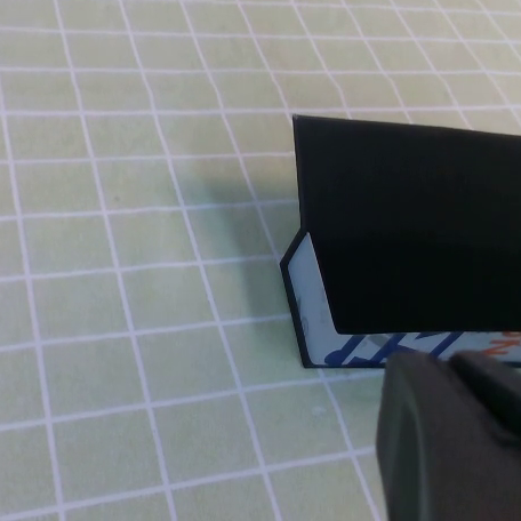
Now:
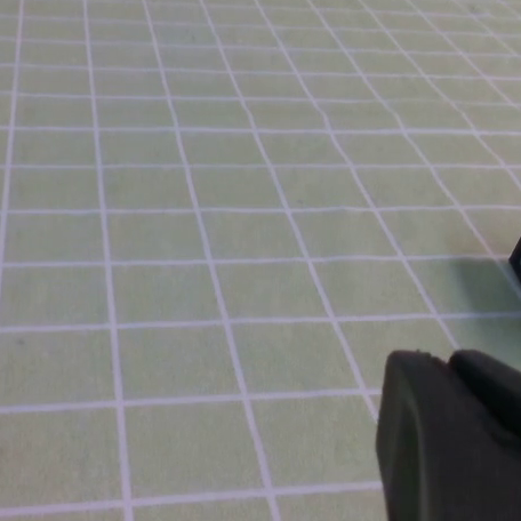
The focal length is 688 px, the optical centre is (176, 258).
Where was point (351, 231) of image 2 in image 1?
[159, 235]
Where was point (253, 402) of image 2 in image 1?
[54, 425]
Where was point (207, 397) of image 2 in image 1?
[16, 423]
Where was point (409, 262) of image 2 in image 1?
[205, 267]
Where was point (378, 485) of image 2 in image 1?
[148, 491]
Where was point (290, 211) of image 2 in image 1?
[107, 214]
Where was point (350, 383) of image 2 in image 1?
[138, 397]
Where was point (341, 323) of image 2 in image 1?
[138, 337]
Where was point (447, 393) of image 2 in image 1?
on the gripper
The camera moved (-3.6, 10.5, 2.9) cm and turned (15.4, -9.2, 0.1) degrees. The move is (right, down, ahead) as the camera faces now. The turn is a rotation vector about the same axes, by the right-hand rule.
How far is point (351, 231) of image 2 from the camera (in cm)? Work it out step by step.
Match in image 1: (159, 235)
Lens distortion: small
Corrected for the turn = (159, 235) rotated by (-15.4, 9.2, -0.1) degrees = (272, 424)
Shift in y = 424 - 231 = 193 px
Pixels from centre = 424 - 258 = 166 px
Depth = (focal length * move down - pixels from centre * move ahead) / shift = (688 * 10.5 - 166 * 2.9) / 193 = (7224 - 481.4) / 193 = 6742.6 / 193 = 34.9 cm
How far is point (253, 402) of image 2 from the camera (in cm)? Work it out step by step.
Match in image 1: (54, 425)
Lens distortion: small
Corrected for the turn = (54, 425) rotated by (-15.4, 9.2, -0.1) degrees = (160, 636)
Shift in y = 636 - 402 = 234 px
Pixels from centre = 636 - 258 = 378 px
Depth = (focal length * move down - pixels from centre * move ahead) / shift = (688 * 10.5 - 378 * 2.9) / 234 = (7224 - 1096.2) / 234 = 6127.8 / 234 = 26.2 cm
